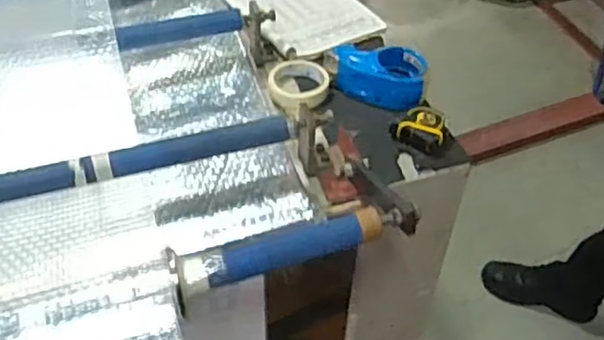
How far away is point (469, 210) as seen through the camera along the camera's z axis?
1.929 metres

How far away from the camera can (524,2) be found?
2.565 metres

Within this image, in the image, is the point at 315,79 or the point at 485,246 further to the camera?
the point at 485,246

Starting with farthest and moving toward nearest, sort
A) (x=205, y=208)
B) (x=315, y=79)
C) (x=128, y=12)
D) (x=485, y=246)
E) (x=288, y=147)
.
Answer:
(x=485, y=246), (x=128, y=12), (x=315, y=79), (x=288, y=147), (x=205, y=208)

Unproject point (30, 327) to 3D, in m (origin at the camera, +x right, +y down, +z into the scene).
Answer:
(-0.262, 0.152, 0.604)

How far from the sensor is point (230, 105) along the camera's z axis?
0.944 meters

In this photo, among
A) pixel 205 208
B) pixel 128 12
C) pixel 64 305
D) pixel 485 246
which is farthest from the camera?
pixel 485 246

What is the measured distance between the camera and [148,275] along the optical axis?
2.095 ft

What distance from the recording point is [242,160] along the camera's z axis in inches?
34.46

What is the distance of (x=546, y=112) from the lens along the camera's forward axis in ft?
6.710

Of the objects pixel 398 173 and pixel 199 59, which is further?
pixel 199 59

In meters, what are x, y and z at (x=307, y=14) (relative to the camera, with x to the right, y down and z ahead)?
(0.010, -0.287, 1.151)

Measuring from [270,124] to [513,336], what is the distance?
1.034 meters

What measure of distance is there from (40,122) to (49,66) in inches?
3.62

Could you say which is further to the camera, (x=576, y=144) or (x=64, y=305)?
(x=576, y=144)

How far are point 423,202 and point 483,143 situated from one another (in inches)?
48.44

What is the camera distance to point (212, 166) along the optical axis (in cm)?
86.7

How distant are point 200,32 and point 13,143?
0.388 m

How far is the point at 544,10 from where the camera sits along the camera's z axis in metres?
2.557

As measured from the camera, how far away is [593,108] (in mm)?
2077

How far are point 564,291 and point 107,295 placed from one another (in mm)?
1239

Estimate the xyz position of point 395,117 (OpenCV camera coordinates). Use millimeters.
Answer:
(139, -78, 928)

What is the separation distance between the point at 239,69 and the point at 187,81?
0.281ft
